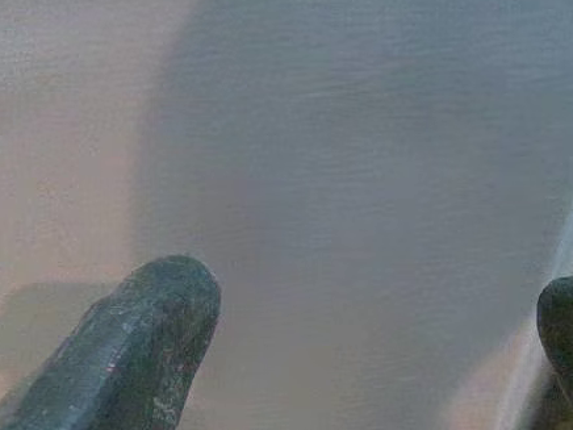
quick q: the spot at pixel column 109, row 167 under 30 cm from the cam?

yes

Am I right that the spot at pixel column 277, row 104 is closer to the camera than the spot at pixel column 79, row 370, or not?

no

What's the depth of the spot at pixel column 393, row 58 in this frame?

~15.0 cm

